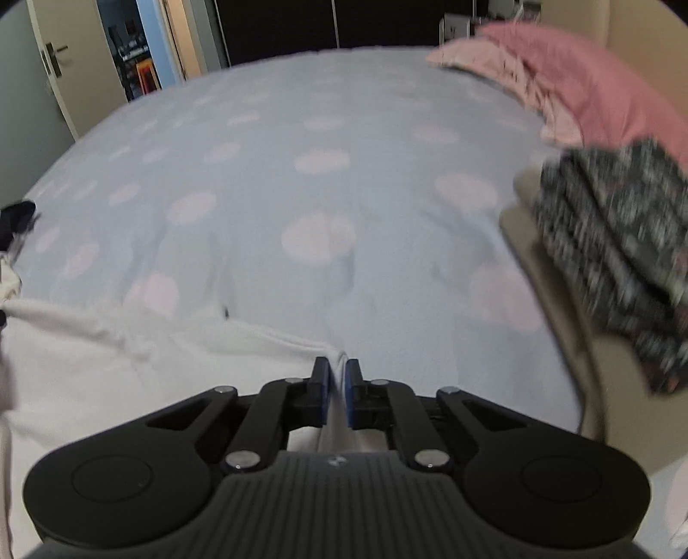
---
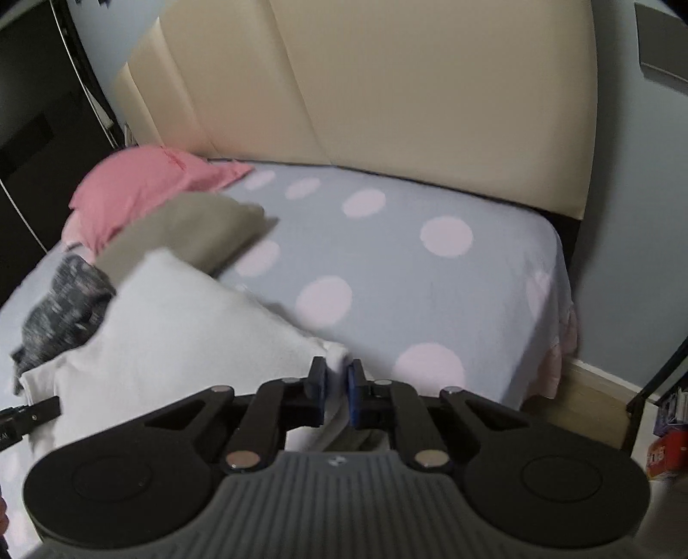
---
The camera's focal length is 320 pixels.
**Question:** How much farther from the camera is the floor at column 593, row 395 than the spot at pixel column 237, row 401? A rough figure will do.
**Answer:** 20 in.

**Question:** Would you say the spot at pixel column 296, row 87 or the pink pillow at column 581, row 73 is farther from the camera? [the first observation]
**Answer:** The spot at pixel column 296, row 87.

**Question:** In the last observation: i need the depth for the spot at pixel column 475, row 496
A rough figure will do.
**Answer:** 2 in.

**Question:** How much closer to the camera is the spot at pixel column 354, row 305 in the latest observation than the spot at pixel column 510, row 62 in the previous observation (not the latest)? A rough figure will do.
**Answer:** 8 in.

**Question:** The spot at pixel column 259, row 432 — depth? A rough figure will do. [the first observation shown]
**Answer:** 3 in.

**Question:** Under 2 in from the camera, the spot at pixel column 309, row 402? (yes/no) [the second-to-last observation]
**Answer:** No.

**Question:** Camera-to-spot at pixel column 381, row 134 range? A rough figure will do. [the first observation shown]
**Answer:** 18 in.

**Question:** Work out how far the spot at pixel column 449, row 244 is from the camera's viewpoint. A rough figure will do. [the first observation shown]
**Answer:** 12 in.

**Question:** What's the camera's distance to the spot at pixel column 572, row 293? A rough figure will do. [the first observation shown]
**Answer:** 7 in.

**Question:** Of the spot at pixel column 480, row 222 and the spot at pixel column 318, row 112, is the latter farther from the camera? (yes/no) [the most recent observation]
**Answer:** Yes.

